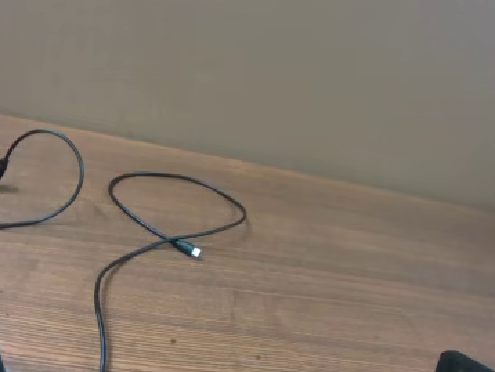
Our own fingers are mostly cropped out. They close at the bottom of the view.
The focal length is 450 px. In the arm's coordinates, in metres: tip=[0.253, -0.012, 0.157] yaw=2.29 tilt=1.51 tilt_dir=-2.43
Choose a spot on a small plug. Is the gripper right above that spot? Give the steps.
Small plug: pixel (191, 250)
Where the gripper would land: below the image
Error right in the image ≈ 0.005 m
Error up in the image ≈ 0.281 m
Image right, in the arm's axes = (cos(yaw), sin(yaw)) = (cos(2.29), sin(2.29)) = (-0.659, 0.752)
Image up, in the arm's axes = (-sin(yaw), cos(yaw)) = (-0.752, -0.659)
Move = error right * image right + error up * image up = 0.005 * (-0.659, 0.752) + 0.281 * (-0.752, -0.659) = (-0.215, -0.181) m
New position = tip + move = (0.253, -0.012) + (-0.215, -0.181) = (0.038, -0.193) m
Length of the move = sqrt((-0.215)^2 + (-0.181)^2) = 0.281 m
Lined up (within 0.02 m)? 0.281 >= 0.02, so no
